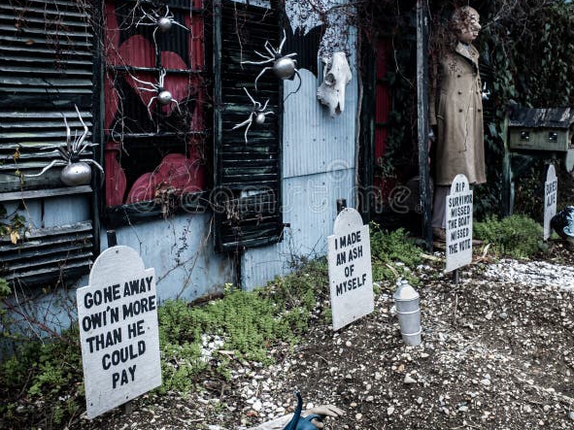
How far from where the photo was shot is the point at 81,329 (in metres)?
2.69

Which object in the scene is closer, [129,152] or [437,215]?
[129,152]

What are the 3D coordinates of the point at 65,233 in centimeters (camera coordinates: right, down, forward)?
(-150, 12, 368)

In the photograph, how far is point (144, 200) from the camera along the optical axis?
4.27m

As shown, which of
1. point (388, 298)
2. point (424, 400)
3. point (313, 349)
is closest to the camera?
point (424, 400)

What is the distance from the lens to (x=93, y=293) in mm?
2744

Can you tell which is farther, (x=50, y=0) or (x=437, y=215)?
(x=437, y=215)

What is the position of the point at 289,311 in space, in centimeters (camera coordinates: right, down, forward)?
(2, 79, 457)

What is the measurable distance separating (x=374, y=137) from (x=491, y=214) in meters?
2.41

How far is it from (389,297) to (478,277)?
1.17 meters

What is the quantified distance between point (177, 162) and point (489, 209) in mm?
4908

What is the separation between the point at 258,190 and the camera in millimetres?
4960

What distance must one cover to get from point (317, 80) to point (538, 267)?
10.3ft

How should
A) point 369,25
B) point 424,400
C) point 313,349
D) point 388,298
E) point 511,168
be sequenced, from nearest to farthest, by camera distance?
1. point 424,400
2. point 313,349
3. point 388,298
4. point 369,25
5. point 511,168

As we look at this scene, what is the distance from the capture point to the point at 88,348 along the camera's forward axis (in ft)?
8.99

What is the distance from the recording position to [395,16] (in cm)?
627

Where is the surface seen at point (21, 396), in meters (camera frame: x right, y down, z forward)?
(-1.52, 1.04, 3.16)

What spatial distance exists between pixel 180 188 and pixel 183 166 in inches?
7.4

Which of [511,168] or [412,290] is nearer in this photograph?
[412,290]

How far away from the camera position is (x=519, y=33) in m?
8.53

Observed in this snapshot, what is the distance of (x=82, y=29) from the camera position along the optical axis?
3.61m

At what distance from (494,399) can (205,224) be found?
8.49ft

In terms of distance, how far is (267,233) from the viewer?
16.7 feet
